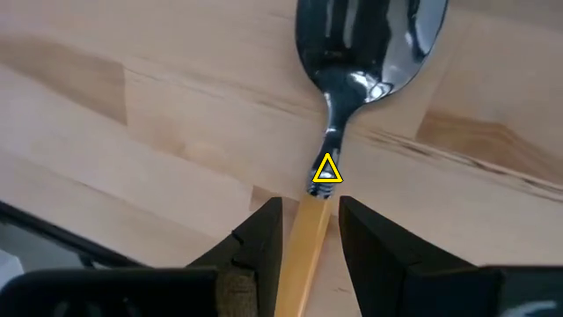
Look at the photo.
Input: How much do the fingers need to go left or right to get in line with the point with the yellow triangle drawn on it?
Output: right: 0.6cm
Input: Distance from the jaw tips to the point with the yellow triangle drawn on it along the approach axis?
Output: ~1.0cm
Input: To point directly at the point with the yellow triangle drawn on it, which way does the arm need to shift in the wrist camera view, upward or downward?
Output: up
